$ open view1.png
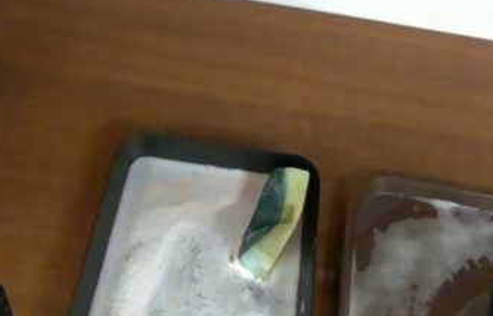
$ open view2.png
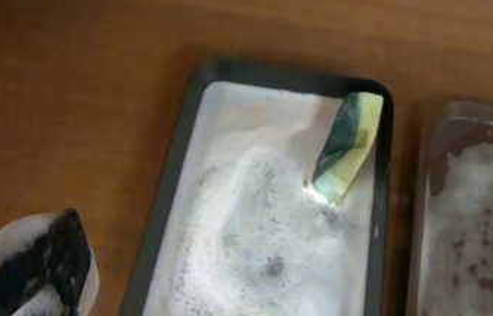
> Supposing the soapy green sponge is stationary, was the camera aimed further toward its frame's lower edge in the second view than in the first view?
yes
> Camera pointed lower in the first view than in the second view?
no
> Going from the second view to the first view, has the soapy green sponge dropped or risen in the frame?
dropped
